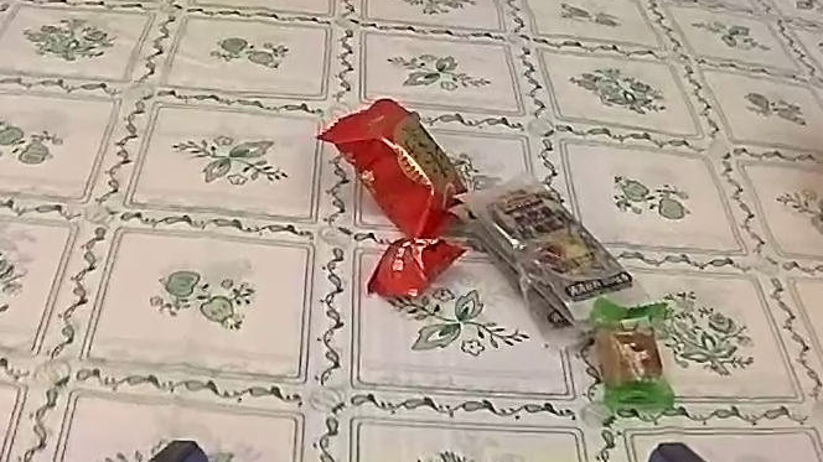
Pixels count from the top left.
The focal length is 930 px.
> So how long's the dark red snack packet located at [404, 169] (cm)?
5.9 centimeters
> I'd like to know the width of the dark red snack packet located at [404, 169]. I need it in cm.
3.5 centimeters
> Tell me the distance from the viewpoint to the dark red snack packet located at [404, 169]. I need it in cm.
38.2 centimeters
